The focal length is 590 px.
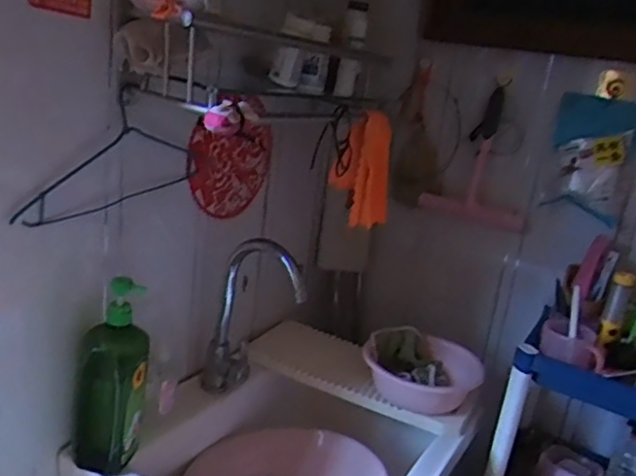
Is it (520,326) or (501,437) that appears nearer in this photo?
(501,437)

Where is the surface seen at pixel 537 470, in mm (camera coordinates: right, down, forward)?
(430, 456, 1153)

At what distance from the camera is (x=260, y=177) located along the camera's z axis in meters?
1.167

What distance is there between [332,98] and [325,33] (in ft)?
0.460

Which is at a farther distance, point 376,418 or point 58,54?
point 376,418

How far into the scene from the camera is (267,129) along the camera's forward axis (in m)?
1.099

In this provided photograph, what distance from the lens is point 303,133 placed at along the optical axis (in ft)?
3.506

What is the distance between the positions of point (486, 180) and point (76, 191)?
0.882 meters

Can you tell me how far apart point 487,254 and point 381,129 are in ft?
1.525

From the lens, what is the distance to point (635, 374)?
1.007 m

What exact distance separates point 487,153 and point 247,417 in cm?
76.0

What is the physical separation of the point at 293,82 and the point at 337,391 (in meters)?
0.578

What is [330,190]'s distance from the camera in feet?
4.505

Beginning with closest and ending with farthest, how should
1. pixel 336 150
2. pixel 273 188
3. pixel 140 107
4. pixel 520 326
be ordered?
1. pixel 140 107
2. pixel 336 150
3. pixel 273 188
4. pixel 520 326

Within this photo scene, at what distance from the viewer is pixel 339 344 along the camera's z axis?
50.41 inches

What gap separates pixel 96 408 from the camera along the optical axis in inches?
31.94

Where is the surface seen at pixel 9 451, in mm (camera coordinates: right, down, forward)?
(-425, 294, 810)

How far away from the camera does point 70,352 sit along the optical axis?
2.893 feet

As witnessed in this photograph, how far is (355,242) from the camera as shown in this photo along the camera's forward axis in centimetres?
144.2

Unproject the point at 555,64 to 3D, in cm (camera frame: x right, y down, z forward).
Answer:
(51.9, -37.9, 128.6)

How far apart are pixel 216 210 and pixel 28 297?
0.377 m

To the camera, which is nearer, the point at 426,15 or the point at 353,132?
the point at 353,132

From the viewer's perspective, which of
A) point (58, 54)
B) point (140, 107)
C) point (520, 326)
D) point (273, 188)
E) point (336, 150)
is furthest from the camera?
point (520, 326)
